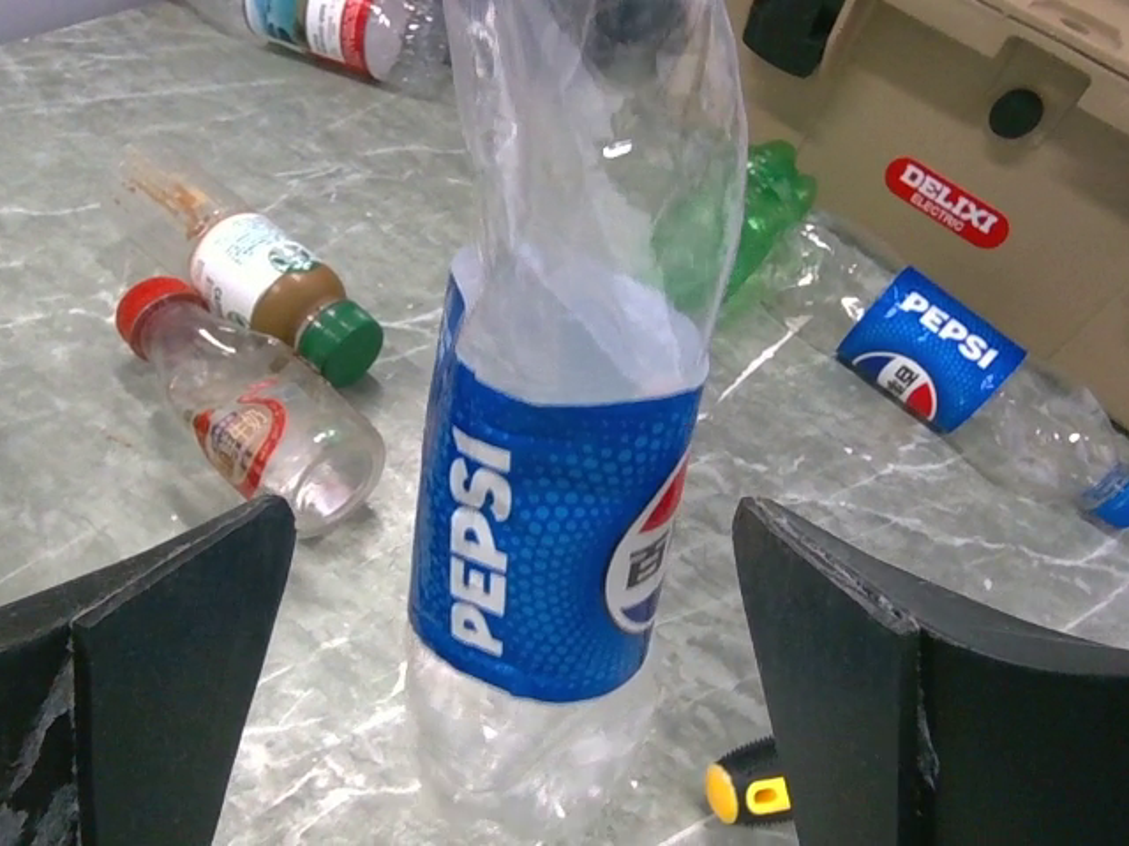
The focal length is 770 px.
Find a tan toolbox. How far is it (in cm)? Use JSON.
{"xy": [1036, 136], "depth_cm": 39.4}
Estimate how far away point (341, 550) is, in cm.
33.9
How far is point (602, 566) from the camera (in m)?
0.135
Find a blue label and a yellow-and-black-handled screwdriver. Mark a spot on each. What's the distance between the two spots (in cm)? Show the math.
Blue label: pixel (921, 348), depth ≈ 40.3 cm
Yellow-and-black-handled screwdriver: pixel (745, 779), depth ≈ 28.2 cm
Gap in the image plane ≈ 21.2 cm
Depth gap = 40.3 - 28.2 = 12.1 cm
Total distance = √(gap in the image plane² + depth gap²) = √(21.2² + 12.1²) = 24.4 cm
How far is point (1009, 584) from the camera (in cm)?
38.1
